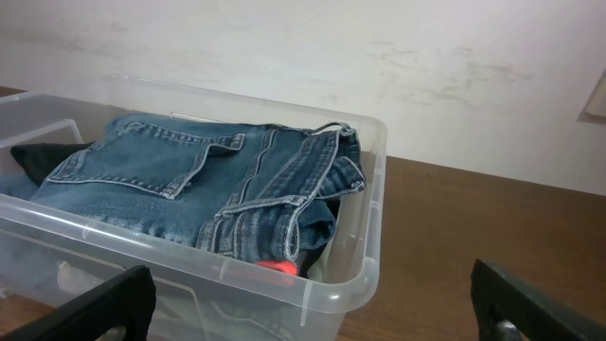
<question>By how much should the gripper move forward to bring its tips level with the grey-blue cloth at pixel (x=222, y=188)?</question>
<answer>0.152 meters</answer>
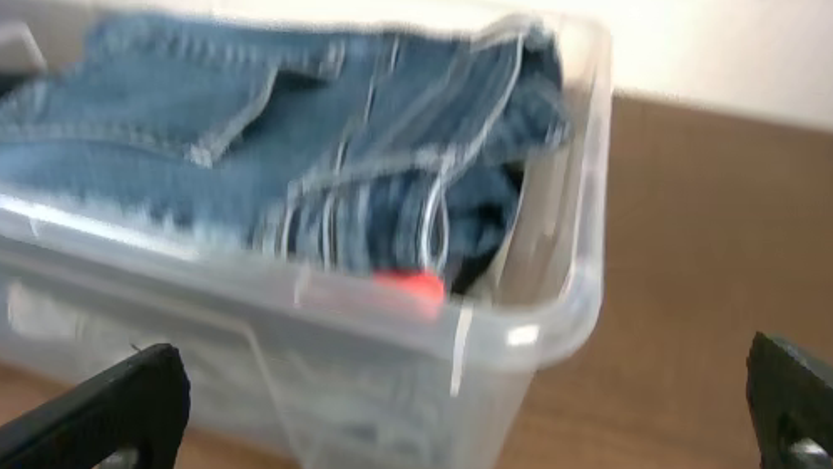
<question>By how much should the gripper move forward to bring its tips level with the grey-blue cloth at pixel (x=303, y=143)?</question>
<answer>0.148 meters</answer>
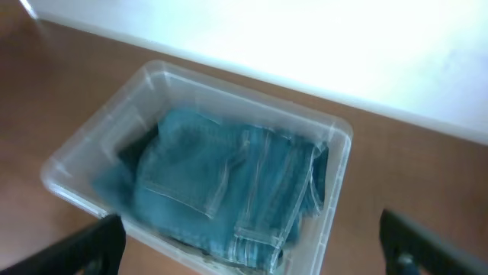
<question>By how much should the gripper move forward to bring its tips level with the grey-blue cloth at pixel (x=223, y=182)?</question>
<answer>0.225 meters</answer>
